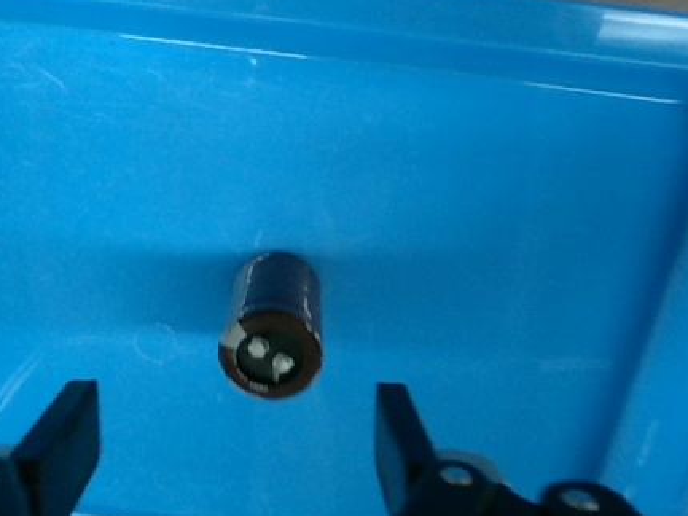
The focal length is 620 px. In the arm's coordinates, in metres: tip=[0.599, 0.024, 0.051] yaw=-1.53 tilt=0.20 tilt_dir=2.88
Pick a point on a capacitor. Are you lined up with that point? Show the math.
Capacitor: pixel (273, 325)
Going straight down, the gripper lands at: (241, 396)
Gap right in the image ≈ 0.009 m
Gap up in the image ≈ 0.024 m
Image right, in the arm's axes = (cos(yaw), sin(yaw)) = (cos(-1.53), sin(-1.53)) = (0.041, -0.999)
Image up, in the arm's axes = (-sin(yaw), cos(yaw)) = (0.999, 0.041)
Move = gap right × image right + gap up × image up = 0.009 × (0.041, -0.999) + 0.024 × (0.999, 0.041) = (0.024, -0.008) m
Target = tip + move = (0.599, 0.024) + (0.024, -0.008) = (0.623, 0.016) m
Length of the move = √(0.024² + (-0.008)²) = 0.025 m
Lined up (within 0.02 m)? 0.025 ≥ 0.02, so no
